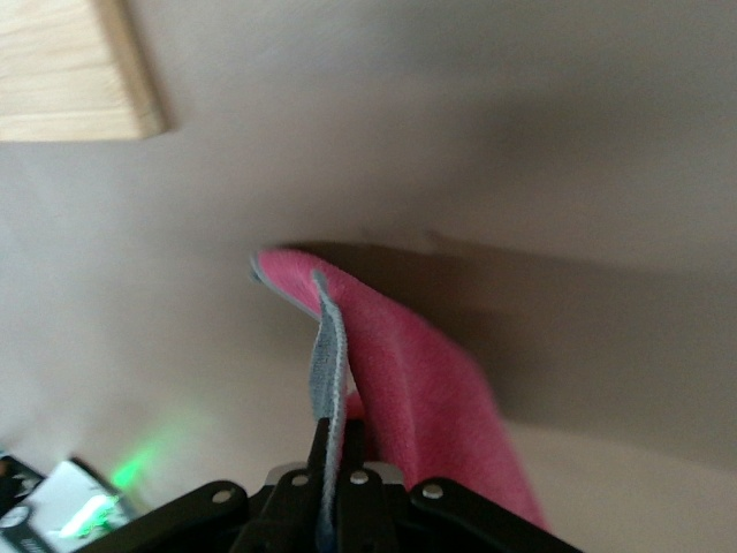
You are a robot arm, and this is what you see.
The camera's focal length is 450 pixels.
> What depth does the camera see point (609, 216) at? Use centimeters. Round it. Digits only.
17
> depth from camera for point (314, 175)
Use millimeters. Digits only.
234
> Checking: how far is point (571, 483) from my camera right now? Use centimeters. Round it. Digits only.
26
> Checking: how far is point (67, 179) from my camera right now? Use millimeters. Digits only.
351
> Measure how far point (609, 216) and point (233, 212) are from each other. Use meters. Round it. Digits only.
0.21
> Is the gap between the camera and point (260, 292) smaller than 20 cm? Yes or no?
no
